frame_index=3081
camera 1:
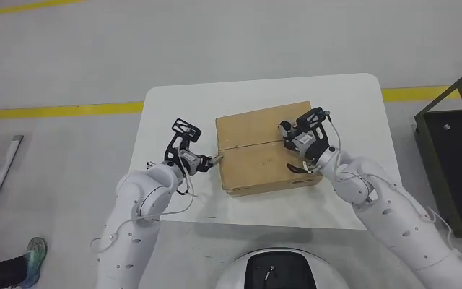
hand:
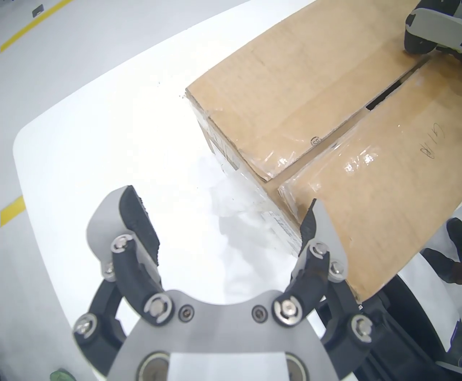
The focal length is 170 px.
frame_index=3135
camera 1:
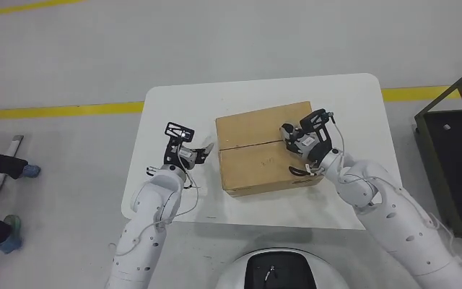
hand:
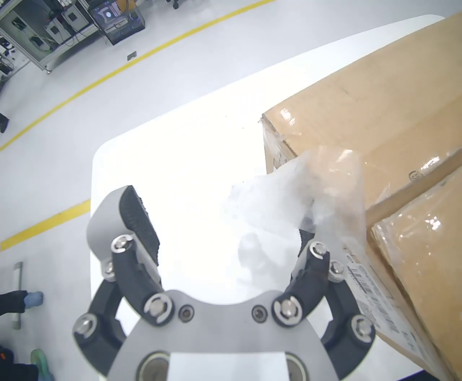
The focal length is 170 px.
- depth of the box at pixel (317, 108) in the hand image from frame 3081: 148 mm.
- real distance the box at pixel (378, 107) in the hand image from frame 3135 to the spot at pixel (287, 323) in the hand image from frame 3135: 176 mm.
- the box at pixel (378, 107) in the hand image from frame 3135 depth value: 135 mm.
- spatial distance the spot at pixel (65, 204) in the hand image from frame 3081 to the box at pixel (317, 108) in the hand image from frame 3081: 443 mm.
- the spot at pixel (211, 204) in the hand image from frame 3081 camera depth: 309 mm.
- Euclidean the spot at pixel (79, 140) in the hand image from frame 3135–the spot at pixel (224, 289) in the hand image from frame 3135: 1902 mm.
